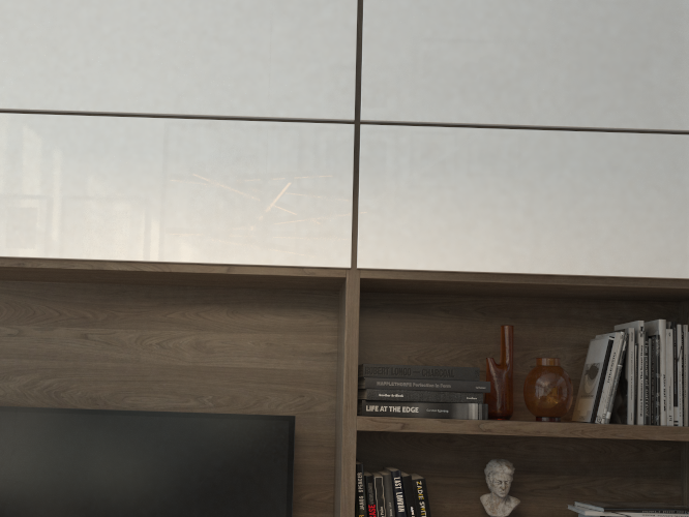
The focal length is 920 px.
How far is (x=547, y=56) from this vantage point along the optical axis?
2.50 meters

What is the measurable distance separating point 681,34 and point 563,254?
0.68 metres

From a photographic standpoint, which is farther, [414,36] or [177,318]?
[177,318]

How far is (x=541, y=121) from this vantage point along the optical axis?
2.47 metres

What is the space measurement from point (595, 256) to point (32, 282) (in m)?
1.58

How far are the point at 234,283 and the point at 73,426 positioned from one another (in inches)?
23.3

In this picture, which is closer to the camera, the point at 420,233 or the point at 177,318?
the point at 420,233

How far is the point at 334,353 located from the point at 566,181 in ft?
2.63

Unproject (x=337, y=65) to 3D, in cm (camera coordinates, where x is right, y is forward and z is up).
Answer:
(-2, 246, 51)

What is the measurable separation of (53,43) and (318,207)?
827 millimetres

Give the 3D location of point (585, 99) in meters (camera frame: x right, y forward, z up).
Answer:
(0.63, 2.49, 0.42)

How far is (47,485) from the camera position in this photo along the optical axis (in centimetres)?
243

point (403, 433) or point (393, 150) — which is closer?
point (393, 150)

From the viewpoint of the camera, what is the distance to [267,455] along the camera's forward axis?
2482 millimetres

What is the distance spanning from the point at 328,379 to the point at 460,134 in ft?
2.60

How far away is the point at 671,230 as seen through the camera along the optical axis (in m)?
2.45

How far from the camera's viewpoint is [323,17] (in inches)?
97.5

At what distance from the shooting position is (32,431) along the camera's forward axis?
2.45m

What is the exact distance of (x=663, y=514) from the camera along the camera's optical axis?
2.43m

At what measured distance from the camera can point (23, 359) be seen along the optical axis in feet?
8.55

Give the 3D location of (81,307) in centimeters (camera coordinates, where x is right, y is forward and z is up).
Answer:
(-77, 264, -14)
